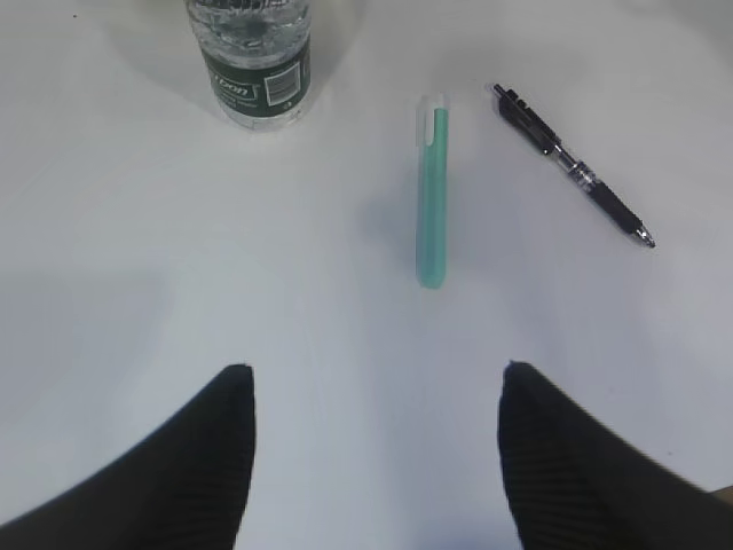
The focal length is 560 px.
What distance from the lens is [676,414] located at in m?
0.35

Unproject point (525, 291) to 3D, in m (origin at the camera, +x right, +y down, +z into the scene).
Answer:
(0.100, 0.022, 0.357)

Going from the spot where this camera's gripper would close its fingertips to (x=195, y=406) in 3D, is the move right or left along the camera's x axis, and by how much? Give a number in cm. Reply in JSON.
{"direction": "left", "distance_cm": 3.2}

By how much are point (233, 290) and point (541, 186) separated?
0.21 meters

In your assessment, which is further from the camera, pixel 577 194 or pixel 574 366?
pixel 577 194

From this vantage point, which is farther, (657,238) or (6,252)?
(657,238)

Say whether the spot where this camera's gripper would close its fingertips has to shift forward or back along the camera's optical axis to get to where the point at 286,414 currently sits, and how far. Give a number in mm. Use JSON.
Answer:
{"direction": "forward", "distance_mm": 206}

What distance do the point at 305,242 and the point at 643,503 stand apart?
0.29 m

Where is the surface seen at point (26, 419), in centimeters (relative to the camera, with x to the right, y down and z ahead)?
(-18.8, 9.0, 31.3)

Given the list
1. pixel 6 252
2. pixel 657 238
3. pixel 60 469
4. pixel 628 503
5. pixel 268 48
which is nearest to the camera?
pixel 628 503

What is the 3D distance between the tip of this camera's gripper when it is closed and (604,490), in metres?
0.06

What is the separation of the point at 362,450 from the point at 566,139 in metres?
0.24

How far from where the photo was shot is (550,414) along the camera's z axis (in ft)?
0.31

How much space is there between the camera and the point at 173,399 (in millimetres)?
323

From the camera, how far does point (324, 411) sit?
32.9cm

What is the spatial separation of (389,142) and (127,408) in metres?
0.23

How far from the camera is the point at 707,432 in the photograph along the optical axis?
13.77 inches

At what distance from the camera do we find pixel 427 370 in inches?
13.39

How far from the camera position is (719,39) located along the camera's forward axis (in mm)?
410

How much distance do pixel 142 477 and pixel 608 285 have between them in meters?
0.34

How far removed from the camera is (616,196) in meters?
0.38

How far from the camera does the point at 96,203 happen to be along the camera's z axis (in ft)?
1.12

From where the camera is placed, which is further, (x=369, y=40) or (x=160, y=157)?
(x=369, y=40)

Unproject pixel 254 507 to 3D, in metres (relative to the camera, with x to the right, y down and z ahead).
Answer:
(-0.063, 0.139, 0.315)

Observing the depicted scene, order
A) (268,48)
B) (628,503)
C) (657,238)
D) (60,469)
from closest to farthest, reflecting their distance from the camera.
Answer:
1. (628,503)
2. (268,48)
3. (60,469)
4. (657,238)

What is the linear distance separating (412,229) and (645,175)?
0.538 ft

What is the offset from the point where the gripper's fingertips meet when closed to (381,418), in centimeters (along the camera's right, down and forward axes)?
(0.6, 6.4, 21.1)
